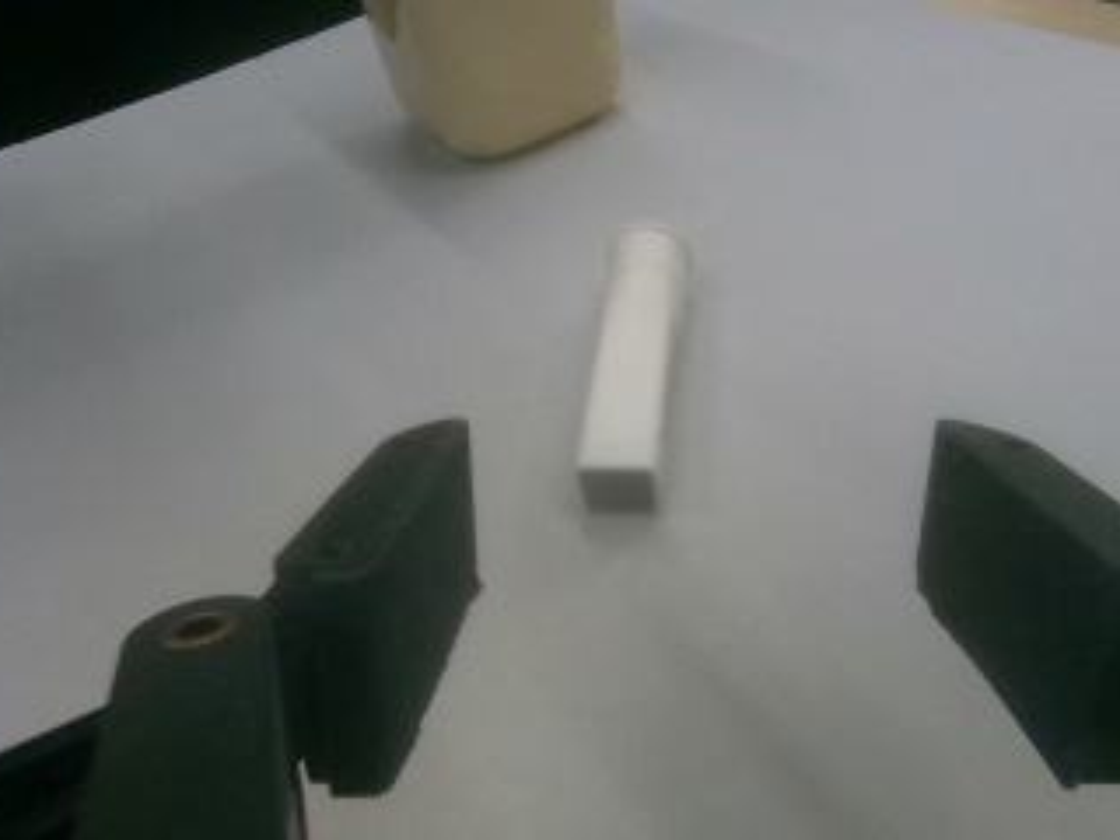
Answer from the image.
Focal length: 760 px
Input: Jaw opening for the short white cap near [635, 369]?
a. 6cm b. 2cm c. 4cm d. 3cm
Output: b. 2cm
Input: Where along the depth axis is the short white cap near [635, 369], counting from the camera?
a. 10cm b. 19cm
Output: b. 19cm
